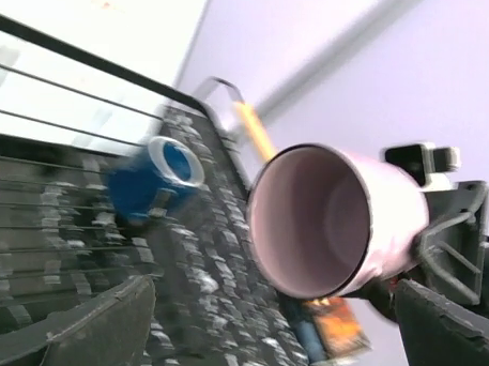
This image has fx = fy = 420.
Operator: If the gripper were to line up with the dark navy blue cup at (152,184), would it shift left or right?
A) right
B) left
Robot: B)
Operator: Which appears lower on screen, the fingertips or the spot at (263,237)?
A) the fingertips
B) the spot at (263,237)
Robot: A)
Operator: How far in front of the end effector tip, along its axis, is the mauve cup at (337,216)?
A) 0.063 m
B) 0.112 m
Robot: B)
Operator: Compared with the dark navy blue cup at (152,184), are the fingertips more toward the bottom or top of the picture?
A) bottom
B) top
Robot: A)
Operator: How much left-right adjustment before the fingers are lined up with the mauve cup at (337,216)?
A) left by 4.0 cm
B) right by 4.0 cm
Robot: B)
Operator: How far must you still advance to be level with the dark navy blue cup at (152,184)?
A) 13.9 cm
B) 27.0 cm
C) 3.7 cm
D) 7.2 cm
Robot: B)
